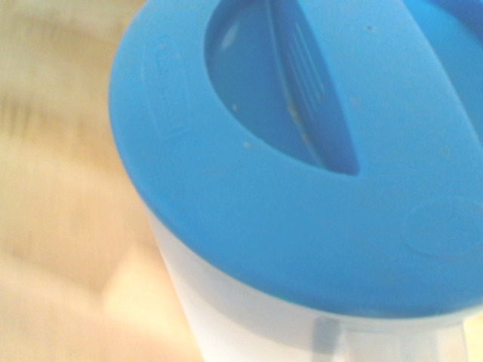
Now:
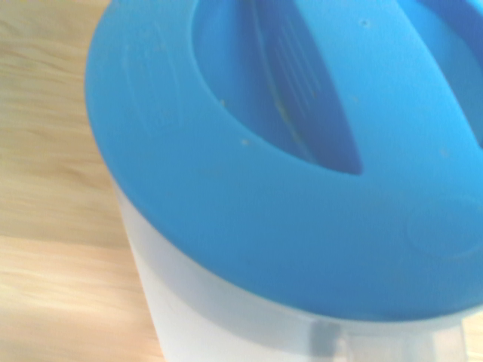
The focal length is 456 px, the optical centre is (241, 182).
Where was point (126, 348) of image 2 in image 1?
out of view
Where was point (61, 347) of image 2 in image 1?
out of view
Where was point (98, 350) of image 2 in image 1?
out of view
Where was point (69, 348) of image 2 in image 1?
out of view
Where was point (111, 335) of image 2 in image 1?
out of view
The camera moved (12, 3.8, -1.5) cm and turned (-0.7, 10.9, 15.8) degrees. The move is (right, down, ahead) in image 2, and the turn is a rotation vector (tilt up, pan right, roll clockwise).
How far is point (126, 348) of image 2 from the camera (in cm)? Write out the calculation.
Same point in image 1: out of view, so can't triangulate
Estimated depth ≈ 35.2 cm
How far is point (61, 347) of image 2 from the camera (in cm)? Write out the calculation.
Same point in image 1: out of view, so can't triangulate
Estimated depth ≈ 34.8 cm
